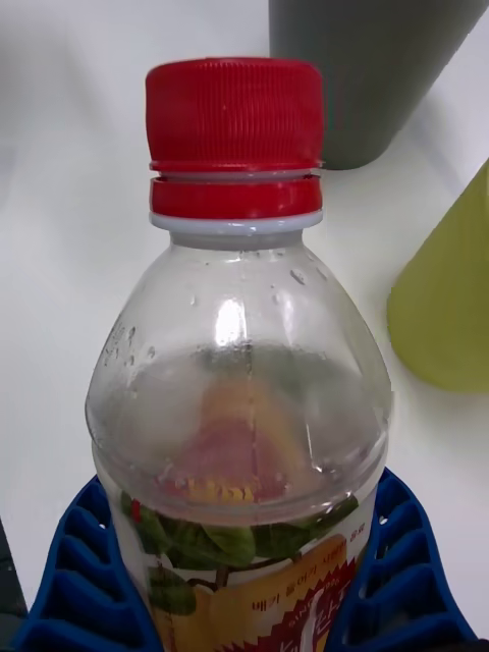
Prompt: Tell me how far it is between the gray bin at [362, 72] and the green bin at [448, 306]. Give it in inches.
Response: 8.0

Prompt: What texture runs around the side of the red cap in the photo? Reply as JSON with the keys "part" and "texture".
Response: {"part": "red cap", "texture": "fine vertical ridges"}

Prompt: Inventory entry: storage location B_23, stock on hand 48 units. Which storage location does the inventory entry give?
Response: The storage location is B_23.

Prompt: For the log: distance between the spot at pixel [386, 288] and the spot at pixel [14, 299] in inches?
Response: 15.8

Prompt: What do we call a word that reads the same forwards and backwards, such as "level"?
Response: It is called a palindrome.

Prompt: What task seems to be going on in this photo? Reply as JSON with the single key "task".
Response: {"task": "grasping a drink bottle"}

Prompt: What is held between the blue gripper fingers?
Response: A clear plastic bottle

